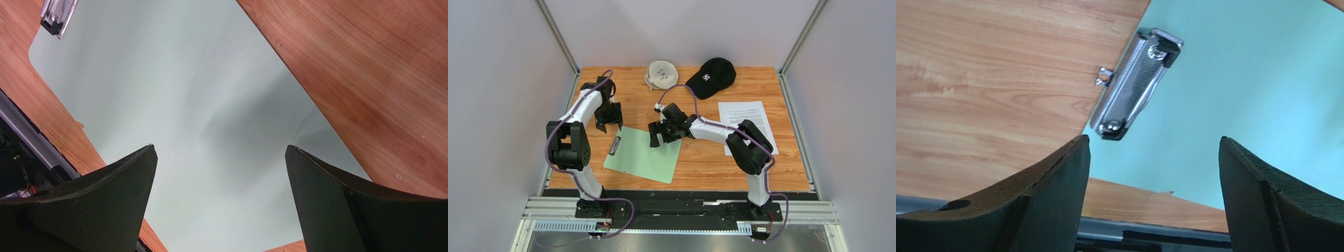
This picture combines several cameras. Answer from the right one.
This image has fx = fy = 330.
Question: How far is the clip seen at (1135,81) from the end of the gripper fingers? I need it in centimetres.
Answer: Estimated at 8.3 cm.

